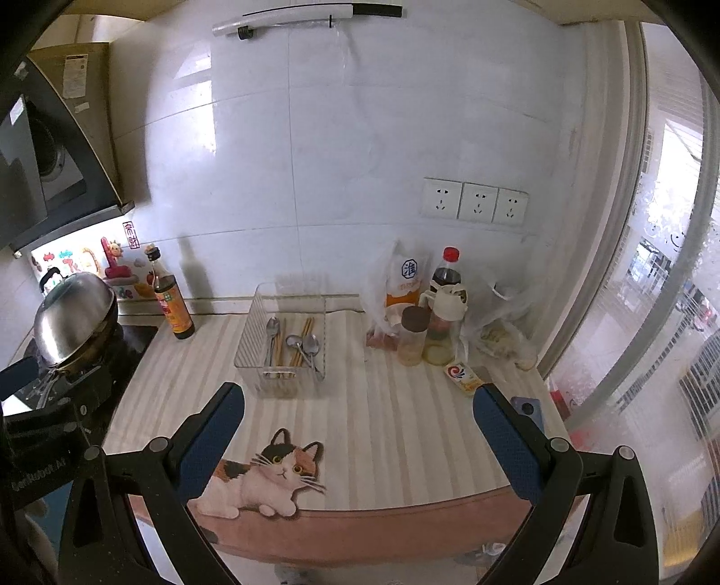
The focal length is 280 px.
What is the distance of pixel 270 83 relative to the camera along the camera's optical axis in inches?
15.08

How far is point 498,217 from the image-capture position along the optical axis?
0.59m

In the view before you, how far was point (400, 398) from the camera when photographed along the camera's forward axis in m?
0.54

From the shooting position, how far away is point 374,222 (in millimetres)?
593

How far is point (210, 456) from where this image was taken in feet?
0.25

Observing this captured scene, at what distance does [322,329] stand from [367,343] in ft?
0.39

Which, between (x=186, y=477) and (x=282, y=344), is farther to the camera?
(x=282, y=344)

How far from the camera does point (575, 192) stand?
18.76 inches

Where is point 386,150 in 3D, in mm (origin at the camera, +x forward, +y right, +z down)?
(493, 52, -310)

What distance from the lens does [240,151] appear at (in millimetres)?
468

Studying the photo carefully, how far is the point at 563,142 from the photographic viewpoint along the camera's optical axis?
1.486 feet

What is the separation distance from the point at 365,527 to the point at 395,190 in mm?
635

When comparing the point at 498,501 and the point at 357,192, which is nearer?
the point at 498,501

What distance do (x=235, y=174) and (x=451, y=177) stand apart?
1.518 ft

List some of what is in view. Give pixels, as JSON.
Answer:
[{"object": "phone", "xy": [529, 412]}]

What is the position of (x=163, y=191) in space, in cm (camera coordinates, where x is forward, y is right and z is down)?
(49.2, -46.5, -26.9)

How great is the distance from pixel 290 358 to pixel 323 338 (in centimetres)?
9.5

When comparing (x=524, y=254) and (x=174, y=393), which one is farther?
(x=524, y=254)
